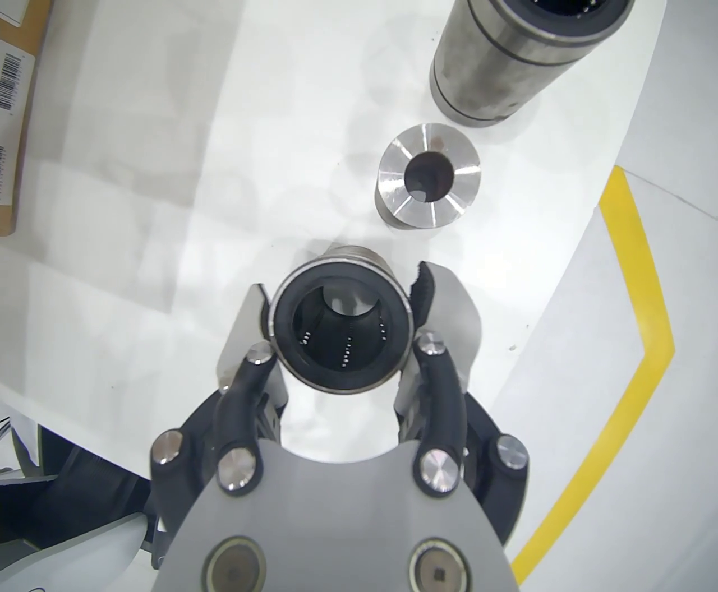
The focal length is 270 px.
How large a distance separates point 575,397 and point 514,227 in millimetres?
934

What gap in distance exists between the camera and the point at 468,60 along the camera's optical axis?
3.71 inches

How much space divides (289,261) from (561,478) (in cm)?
117.5

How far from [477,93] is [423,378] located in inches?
4.58

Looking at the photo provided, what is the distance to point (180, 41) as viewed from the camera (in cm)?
14.0

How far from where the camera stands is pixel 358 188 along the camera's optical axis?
0.481 ft

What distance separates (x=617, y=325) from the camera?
709mm

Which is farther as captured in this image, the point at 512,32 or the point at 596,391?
the point at 596,391

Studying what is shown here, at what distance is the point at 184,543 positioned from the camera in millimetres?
47

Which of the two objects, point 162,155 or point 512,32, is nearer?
point 512,32

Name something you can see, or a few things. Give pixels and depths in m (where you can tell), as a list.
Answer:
- short steel bushing (428, 176): 0.102 m
- tall bearing (517, 57): 0.078 m
- black-lined bearing (342, 329)

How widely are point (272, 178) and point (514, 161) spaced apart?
132 millimetres

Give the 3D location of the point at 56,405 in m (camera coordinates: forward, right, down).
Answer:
(0.198, -0.235, 0.098)

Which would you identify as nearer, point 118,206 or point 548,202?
point 548,202

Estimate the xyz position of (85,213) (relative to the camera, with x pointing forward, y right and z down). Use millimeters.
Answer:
(165, -171, -47)

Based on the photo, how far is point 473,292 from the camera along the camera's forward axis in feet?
0.494

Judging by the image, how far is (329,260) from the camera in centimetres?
9.4

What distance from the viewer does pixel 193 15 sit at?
137mm
